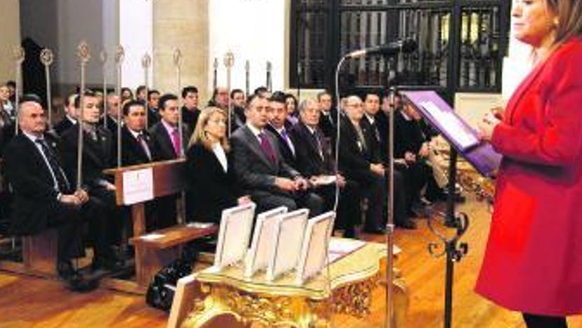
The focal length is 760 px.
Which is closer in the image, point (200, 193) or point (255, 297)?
point (255, 297)

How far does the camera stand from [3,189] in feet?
19.4

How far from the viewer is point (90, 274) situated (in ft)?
16.8

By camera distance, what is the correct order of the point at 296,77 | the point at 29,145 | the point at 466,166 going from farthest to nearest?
the point at 296,77
the point at 466,166
the point at 29,145

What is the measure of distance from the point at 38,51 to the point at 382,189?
8992 millimetres

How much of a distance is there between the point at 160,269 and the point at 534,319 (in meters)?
3.05

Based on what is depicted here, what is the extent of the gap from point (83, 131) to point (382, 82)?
683 cm

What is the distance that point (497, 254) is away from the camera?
7.49 ft

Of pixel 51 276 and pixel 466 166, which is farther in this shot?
pixel 466 166

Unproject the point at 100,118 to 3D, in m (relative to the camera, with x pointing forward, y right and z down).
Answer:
(7.65, -1.92, -0.46)

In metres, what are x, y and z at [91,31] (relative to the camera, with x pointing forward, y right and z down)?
(13.69, -3.62, -2.39)

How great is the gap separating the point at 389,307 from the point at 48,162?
10.3 ft

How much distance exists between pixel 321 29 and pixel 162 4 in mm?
2651

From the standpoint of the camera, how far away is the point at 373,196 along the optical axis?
6982 millimetres

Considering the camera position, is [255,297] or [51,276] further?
[51,276]

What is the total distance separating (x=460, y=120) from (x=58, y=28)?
492 inches

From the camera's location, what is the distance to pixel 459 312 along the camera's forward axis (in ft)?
15.1

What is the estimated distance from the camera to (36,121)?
509cm

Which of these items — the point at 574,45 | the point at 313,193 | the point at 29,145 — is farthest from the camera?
the point at 313,193

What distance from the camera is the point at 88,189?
214 inches

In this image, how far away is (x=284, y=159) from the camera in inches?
249

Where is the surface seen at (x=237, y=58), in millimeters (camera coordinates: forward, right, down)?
(11800, -832, -1642)

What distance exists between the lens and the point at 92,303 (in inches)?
184
